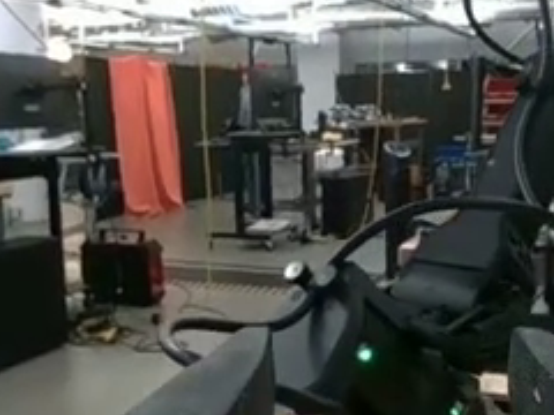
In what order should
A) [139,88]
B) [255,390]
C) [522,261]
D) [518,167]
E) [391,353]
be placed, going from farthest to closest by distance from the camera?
[139,88] > [518,167] > [522,261] > [391,353] > [255,390]

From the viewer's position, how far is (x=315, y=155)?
5821mm

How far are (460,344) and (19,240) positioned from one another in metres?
3.75

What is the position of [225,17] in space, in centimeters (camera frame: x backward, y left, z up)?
(-570.1, 37.4, 142.2)

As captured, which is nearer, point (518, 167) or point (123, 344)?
point (518, 167)

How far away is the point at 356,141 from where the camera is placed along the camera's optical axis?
5.66 meters

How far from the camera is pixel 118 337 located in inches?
159.78

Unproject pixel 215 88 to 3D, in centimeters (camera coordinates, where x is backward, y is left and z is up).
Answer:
(-572.1, 44.5, 89.0)

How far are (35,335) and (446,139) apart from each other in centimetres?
316.5

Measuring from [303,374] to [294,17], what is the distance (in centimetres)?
555.9

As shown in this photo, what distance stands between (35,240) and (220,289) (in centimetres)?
134.8

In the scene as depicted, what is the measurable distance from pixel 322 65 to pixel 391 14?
2.102 ft

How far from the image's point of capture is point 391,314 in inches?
14.77

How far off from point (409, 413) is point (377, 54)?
546.9 centimetres

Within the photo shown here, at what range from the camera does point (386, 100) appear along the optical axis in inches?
220.33

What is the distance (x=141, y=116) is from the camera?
546.4 centimetres

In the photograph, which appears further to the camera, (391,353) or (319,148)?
(319,148)

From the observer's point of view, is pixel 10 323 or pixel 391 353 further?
pixel 10 323

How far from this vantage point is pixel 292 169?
5.98 meters

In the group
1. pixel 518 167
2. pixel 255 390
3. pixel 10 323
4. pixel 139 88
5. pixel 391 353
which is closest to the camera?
pixel 255 390

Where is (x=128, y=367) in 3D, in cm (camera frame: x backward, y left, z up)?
(-363.8, 70.9, -77.4)

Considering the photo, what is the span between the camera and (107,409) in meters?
3.13

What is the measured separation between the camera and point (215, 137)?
5745 millimetres
